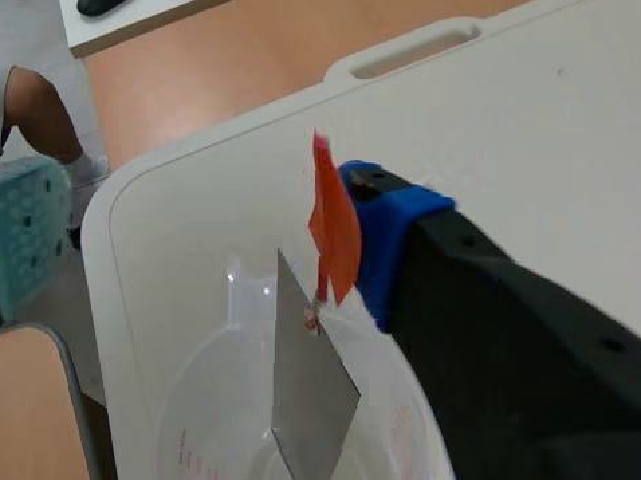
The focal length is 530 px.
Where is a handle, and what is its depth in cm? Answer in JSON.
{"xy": [415, 46], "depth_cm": 40.3}
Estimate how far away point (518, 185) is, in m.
0.312
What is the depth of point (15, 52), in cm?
209.5
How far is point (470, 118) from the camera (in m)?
0.345
